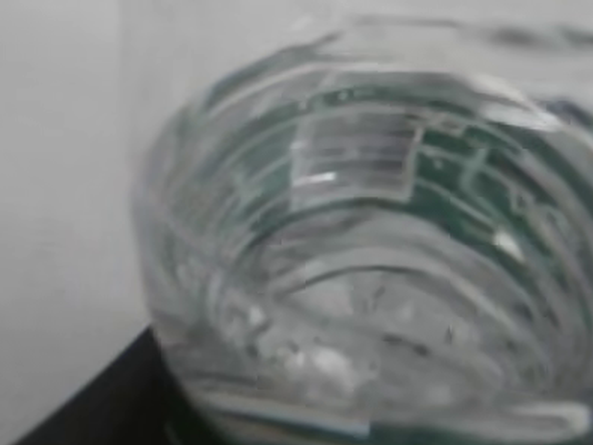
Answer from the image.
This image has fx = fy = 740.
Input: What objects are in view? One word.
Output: Container
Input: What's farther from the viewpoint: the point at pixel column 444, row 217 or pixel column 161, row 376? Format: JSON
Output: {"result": "point at pixel column 444, row 217"}
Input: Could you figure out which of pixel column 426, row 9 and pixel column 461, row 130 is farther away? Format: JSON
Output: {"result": "pixel column 426, row 9"}
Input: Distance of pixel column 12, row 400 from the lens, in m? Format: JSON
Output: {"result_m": 0.161}
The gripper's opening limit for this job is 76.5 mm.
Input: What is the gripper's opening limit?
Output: The gripper's opening limit is 76.5 mm.
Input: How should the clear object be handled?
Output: Grip it gently and keep it steady, as it may be fragile or hold liquid.
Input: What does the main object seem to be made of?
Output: It seems to be made of clear glass or plastic.
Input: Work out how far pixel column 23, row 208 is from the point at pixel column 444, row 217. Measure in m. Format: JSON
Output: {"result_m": 0.109}
